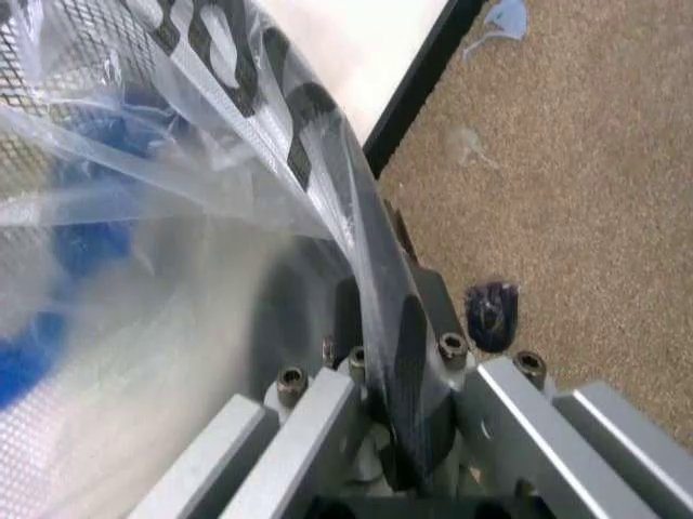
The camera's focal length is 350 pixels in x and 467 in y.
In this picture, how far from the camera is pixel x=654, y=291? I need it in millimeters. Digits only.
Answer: 310
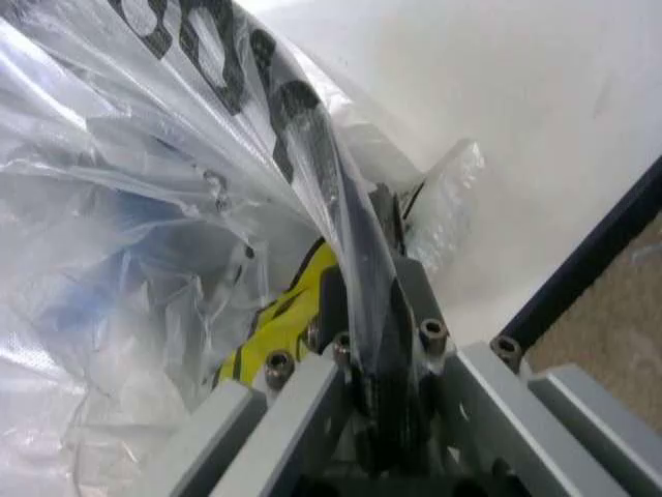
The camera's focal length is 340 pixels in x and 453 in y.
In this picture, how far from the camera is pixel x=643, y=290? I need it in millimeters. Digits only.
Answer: 392
